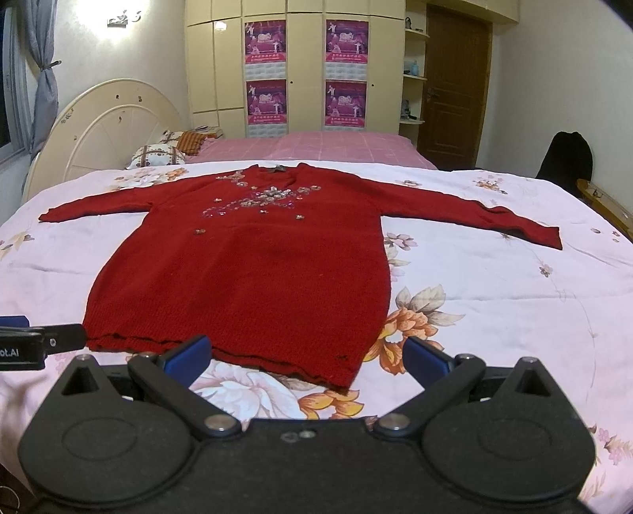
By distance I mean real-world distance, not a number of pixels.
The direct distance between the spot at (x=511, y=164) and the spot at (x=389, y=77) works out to 5.2 feet.
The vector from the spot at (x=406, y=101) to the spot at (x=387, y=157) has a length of 5.9 feet.
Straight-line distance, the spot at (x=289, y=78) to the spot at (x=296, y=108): 1.1 feet.
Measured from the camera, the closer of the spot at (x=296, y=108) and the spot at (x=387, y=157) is the spot at (x=387, y=157).
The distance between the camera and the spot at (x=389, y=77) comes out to 7.5 feet.
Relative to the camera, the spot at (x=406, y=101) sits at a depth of 9.0 feet.
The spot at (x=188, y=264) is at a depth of 1.2 feet.
